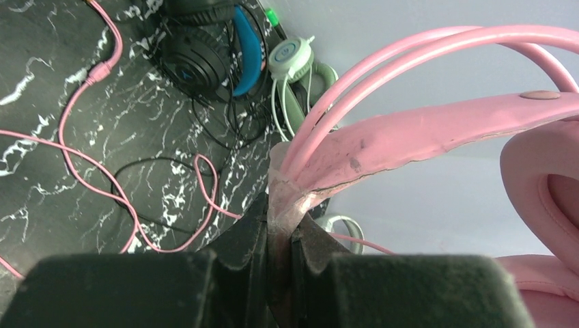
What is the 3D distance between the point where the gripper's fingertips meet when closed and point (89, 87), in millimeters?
365

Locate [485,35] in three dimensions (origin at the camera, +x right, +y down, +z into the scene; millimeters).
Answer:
(71, -46, 102)

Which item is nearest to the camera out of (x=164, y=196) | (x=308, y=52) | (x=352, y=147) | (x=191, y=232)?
(x=352, y=147)

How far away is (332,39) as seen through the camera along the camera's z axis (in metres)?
0.667

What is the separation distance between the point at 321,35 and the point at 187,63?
371mm

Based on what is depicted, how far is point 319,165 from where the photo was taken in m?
0.107

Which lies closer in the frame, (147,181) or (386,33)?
(147,181)

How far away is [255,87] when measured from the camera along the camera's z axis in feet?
2.060

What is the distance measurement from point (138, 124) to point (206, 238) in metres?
0.245

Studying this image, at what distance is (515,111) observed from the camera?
10.1 cm

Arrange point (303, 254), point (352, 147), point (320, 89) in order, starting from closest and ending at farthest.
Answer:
point (303, 254), point (352, 147), point (320, 89)

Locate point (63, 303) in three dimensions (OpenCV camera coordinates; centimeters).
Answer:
(-2.3, 1.4, 3.0)

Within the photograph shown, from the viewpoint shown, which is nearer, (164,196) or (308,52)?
(164,196)

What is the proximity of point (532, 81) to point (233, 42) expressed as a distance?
0.607m

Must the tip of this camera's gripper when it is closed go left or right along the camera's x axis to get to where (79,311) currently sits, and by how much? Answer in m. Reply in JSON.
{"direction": "left", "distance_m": 0.019}

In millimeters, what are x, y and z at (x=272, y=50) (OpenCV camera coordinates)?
(-27, -259, 659)

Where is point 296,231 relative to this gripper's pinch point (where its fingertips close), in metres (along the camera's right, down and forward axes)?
(0.006, 0.004, -0.053)

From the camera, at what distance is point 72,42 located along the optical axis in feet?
1.192

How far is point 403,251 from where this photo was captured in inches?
31.78

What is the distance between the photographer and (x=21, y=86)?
0.330m

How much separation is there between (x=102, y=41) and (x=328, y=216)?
624mm

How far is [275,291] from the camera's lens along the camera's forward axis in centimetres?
9.6

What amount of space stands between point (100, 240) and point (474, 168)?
908mm

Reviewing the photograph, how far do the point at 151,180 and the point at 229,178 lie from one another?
164 millimetres

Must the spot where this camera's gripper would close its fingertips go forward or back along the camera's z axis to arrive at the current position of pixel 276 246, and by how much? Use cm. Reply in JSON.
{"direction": "back", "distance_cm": 5.0}

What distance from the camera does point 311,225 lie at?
0.101m
